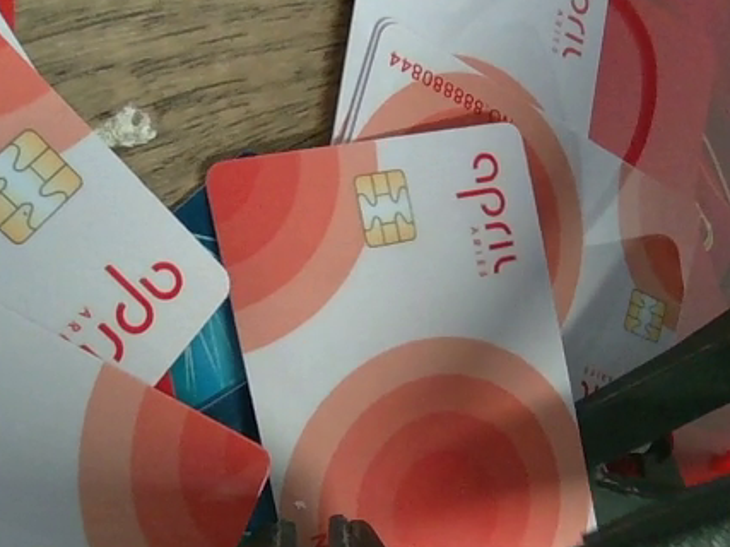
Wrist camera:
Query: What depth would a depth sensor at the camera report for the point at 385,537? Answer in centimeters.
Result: 10.1 centimetres
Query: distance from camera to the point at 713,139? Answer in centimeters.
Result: 16.8 centimetres
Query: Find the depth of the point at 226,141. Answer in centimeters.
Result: 9.8 centimetres
